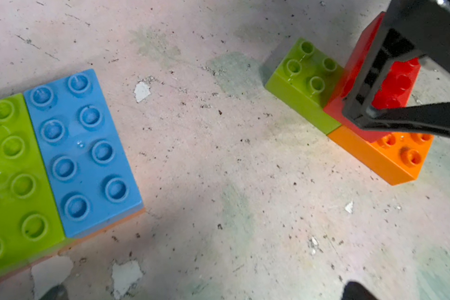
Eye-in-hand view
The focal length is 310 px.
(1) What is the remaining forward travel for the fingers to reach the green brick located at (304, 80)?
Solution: 105 mm along the approach axis.
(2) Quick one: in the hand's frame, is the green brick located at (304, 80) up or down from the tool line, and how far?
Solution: Shift 21 mm up.
